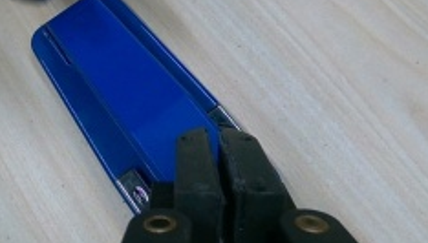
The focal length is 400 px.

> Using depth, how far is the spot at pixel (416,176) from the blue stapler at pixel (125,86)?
My estimate is 12.8 centimeters.
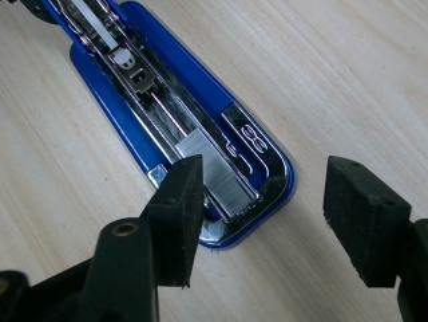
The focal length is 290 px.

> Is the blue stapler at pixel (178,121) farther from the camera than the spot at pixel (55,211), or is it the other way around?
I'd go with the spot at pixel (55,211).
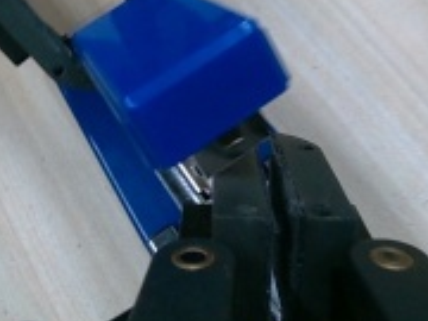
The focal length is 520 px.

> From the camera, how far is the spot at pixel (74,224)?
It's 17.8 centimeters away.
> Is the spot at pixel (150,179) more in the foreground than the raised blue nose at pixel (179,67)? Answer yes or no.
No
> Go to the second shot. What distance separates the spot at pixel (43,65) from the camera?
Maybe 17.2 centimeters.
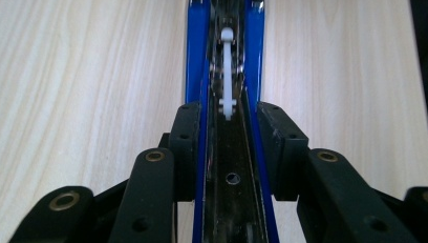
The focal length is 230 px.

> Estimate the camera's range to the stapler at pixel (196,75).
Roughly 14.8 centimeters from the viewpoint.
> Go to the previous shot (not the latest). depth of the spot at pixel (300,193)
Depth: 8.3 centimeters.
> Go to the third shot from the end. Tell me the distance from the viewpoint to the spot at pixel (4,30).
Roughly 18.0 centimeters from the viewpoint.
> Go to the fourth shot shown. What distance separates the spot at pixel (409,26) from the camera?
Close to 17.8 centimeters.
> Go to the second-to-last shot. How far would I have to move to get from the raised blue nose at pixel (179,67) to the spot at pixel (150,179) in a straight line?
Estimated: 7.2 centimeters.
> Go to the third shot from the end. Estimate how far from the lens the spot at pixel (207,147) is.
It's about 13.2 centimeters away.
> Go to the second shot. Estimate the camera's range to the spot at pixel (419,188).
12.5 centimeters from the camera.
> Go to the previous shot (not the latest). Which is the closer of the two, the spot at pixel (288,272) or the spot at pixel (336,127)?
The spot at pixel (288,272) is nearer.
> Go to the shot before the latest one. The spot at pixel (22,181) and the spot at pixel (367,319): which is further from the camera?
The spot at pixel (22,181) sits farther back.
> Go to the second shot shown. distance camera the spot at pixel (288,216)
Close to 13.4 centimeters.
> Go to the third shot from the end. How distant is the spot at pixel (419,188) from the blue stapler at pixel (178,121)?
Roughly 11.5 centimeters in a straight line.
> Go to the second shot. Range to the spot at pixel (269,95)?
Maybe 14.5 centimeters.
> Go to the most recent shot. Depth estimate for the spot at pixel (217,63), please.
13.1 centimeters.
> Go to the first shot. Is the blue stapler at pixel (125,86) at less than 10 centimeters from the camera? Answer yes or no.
No
